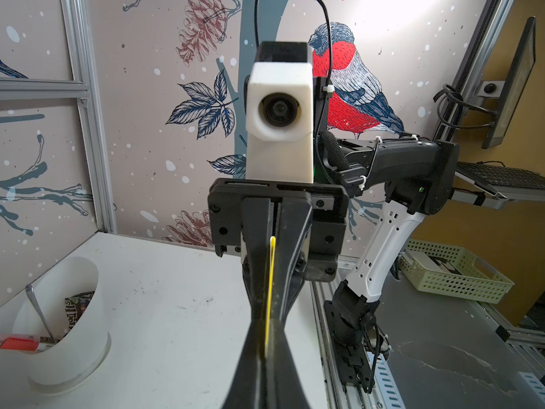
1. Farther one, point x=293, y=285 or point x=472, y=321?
Point x=472, y=321.
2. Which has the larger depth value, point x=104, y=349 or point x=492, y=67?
Point x=492, y=67.
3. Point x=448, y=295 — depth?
761 mm.
